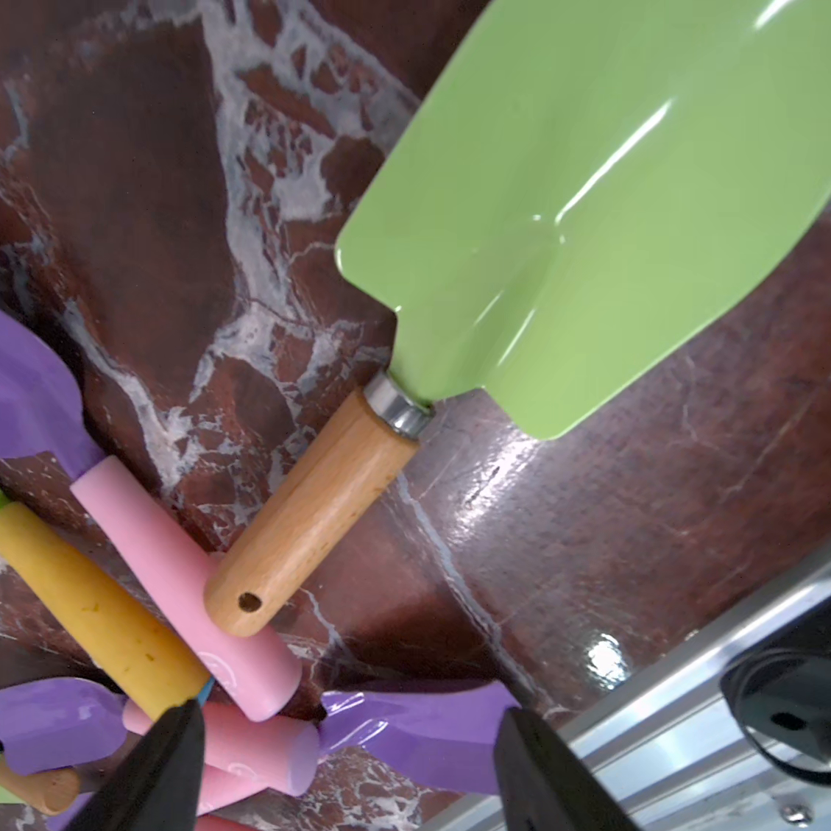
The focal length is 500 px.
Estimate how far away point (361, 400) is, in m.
0.126
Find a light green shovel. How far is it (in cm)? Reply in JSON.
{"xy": [613, 215], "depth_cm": 10.1}
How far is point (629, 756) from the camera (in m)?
0.199
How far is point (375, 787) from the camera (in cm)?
25.9
